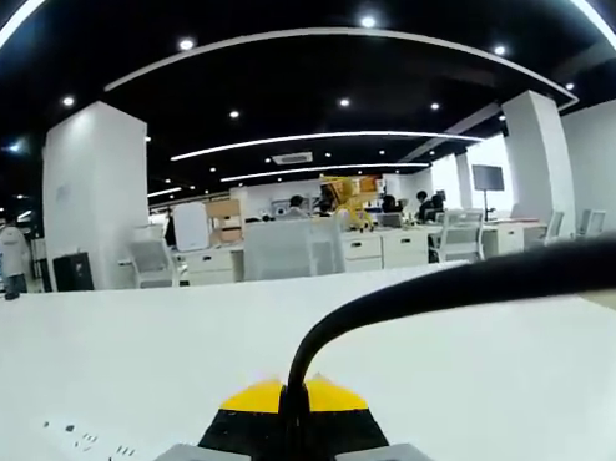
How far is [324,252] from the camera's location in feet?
3.884

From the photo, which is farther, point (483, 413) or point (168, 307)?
point (168, 307)

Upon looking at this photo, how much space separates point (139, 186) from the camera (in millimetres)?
2753

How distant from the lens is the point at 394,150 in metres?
5.131

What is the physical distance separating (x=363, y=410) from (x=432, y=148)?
6.064 m

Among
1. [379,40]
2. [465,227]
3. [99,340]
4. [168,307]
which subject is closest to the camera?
[99,340]

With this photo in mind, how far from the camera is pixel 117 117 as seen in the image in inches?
89.56

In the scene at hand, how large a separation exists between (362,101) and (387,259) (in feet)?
9.660

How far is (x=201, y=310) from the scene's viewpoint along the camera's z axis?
1.539 feet

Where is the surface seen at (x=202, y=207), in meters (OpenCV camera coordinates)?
(-0.872, -0.204, 2.071)

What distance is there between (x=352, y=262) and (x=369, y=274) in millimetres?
1397

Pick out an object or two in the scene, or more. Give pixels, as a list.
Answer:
- cable (450, 288)

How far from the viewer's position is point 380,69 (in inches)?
113.25

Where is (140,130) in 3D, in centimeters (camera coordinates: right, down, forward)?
(-215.1, -138.0, 276.6)

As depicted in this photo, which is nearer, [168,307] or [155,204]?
[168,307]

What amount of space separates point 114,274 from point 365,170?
471.1 cm

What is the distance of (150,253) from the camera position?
200.5cm

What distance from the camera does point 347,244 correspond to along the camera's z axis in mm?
2030
